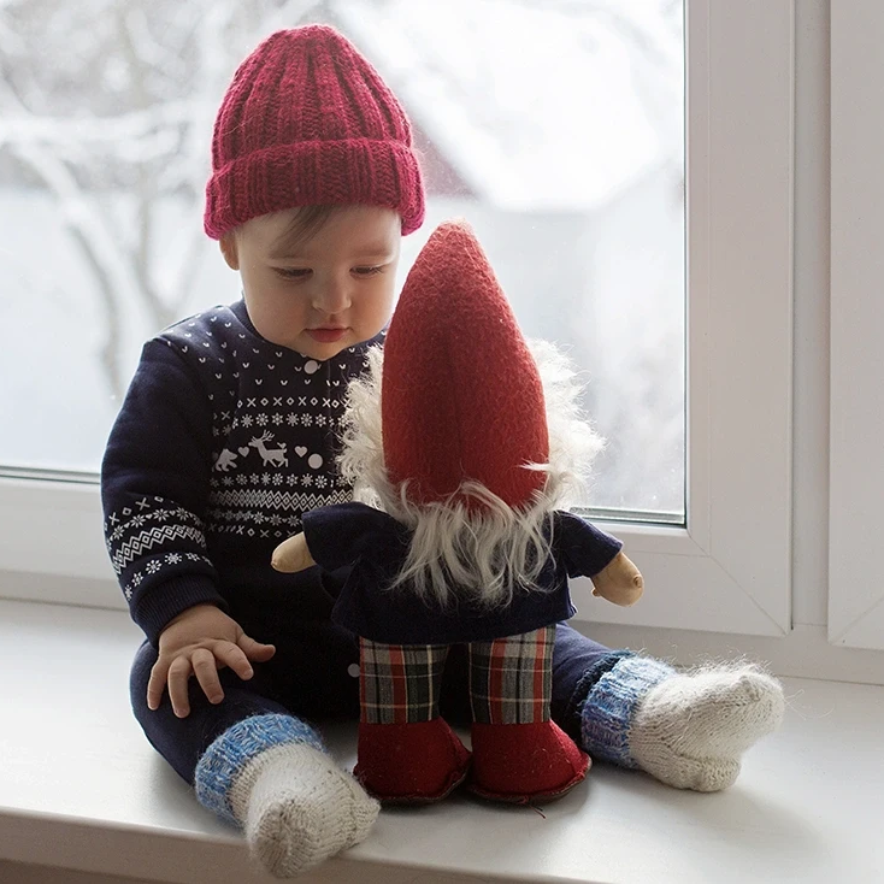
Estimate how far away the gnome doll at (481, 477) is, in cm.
81.2
